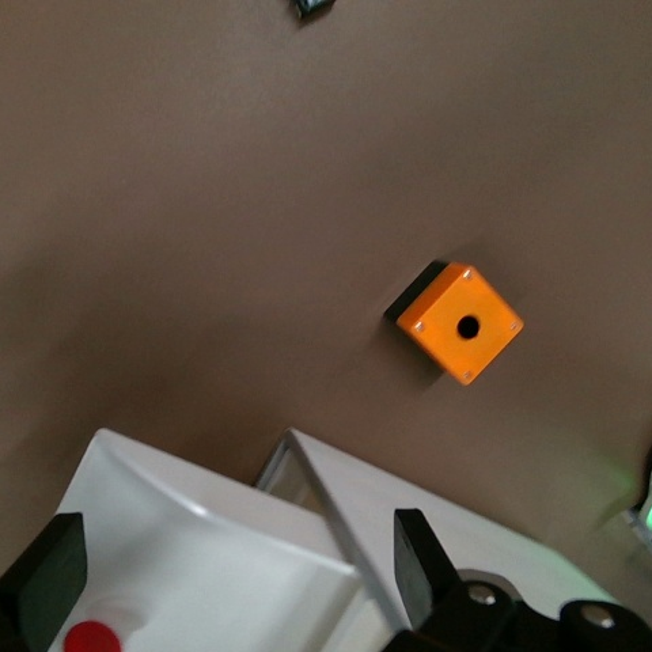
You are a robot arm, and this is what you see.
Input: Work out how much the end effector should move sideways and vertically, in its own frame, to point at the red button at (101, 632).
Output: Left by 10.1 cm, down by 15.7 cm
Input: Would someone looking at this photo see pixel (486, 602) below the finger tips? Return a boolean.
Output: True
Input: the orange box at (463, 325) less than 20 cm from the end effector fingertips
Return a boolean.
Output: False
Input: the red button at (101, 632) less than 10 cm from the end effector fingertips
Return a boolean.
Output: False
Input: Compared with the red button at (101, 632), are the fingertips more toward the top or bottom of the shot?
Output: Top
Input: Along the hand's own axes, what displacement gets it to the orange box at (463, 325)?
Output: Right by 17.5 cm, up by 2.9 cm, forward by 28.7 cm
